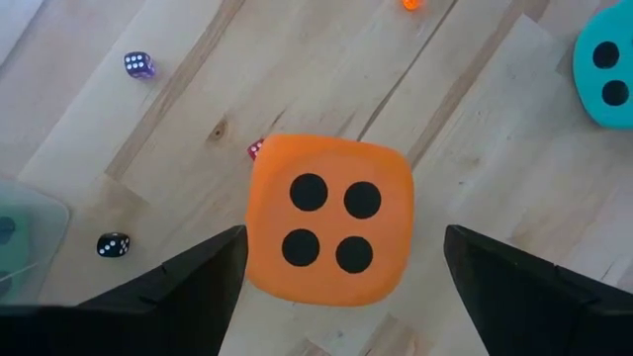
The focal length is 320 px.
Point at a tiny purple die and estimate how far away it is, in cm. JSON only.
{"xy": [136, 59], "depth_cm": 20.3}
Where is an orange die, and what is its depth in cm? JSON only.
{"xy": [330, 212], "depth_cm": 14.6}
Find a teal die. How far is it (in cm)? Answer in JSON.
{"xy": [603, 52], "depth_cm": 20.8}
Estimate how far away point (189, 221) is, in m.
0.220
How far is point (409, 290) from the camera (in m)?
0.230
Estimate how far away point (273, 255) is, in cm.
14.5
